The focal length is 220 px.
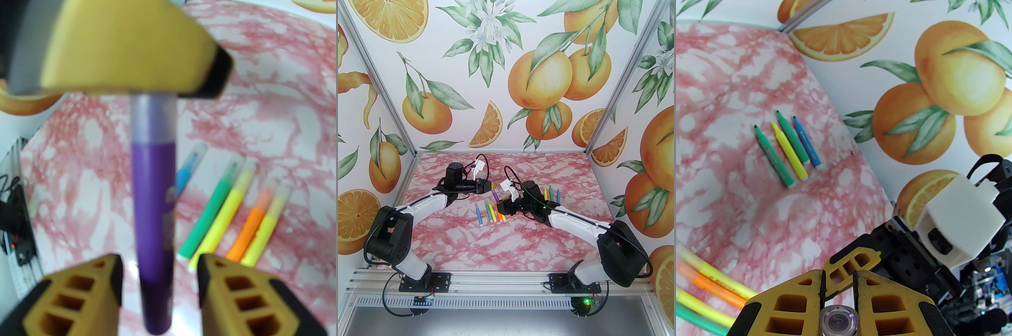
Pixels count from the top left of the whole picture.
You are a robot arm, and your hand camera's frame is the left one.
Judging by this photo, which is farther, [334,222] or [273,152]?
[273,152]

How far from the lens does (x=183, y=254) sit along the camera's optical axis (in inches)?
8.46

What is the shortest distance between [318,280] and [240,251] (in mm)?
97

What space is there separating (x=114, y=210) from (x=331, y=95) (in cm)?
34.8

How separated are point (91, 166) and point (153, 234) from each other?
0.971ft

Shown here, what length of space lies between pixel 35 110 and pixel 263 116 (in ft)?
1.967

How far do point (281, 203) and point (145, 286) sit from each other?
0.170m

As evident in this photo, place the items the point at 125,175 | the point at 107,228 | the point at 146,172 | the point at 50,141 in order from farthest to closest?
the point at 50,141 → the point at 125,175 → the point at 107,228 → the point at 146,172

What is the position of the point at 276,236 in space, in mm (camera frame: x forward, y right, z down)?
(195, 111, 71)

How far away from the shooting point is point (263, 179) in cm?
22.6

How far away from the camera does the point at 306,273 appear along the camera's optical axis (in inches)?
6.40

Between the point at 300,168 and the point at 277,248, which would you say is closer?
the point at 277,248

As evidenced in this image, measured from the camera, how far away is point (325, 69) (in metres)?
0.240

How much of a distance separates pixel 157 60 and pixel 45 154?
18.82 inches

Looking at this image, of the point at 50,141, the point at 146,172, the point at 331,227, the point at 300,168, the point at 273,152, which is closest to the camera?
the point at 146,172

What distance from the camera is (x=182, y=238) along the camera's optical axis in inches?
9.34

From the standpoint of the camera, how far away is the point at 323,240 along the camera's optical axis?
0.168 m

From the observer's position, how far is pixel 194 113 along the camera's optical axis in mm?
307

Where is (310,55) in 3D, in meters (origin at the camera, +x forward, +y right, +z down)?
(0.261, 0.239, -0.180)

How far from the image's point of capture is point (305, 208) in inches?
7.53

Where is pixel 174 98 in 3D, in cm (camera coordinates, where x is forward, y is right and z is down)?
(6.6, 0.2, -2.1)

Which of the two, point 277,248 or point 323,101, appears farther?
point 323,101

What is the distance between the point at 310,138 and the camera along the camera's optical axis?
218mm
